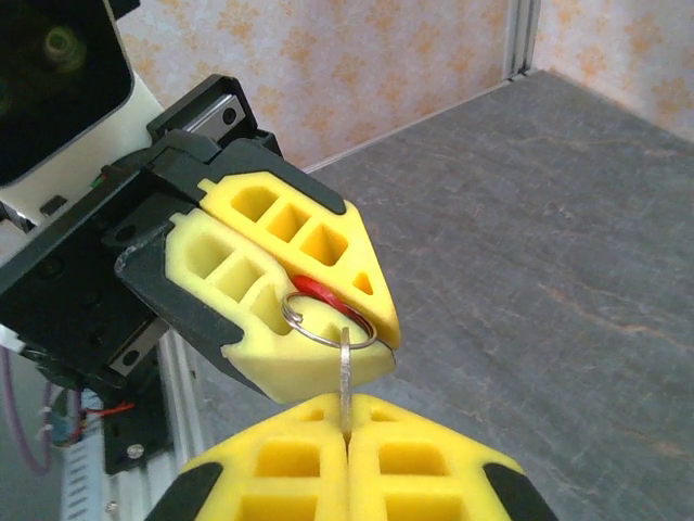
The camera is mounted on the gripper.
From the viewpoint of this photo, the surface at (459, 259) is 51.3 cm away.
From the viewpoint of this photo, the surface at (664, 392) is 37.6 cm away.
From the viewpoint of this photo, the surface at (369, 385) is 43.3 cm away.
From the viewpoint of this photo, the surface at (301, 322) is 10.3 cm away.
From the viewpoint of this photo, the surface at (418, 93) is 77.1 cm away.
From the viewpoint of this photo, the surface at (640, 319) is 42.3 cm away.
The actual distance between the surface at (279, 350) and the surface at (369, 385) is close to 35.3 cm.
